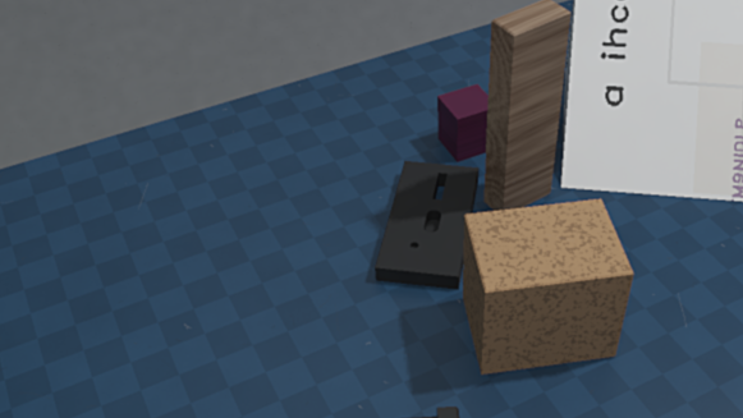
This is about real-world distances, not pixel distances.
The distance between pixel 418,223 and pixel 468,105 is 0.088 meters.
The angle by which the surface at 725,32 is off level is 37 deg.
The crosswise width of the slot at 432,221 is 0.008 meters.
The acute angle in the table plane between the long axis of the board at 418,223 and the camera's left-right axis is 78 deg.
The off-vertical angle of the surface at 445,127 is 0 deg.
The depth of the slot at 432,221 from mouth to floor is 0.008 meters.
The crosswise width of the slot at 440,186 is 0.005 meters.
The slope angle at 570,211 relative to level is 0 deg.
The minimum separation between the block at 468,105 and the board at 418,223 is 0.015 meters.
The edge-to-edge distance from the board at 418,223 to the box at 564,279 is 0.006 meters.
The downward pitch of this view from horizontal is 43 deg.
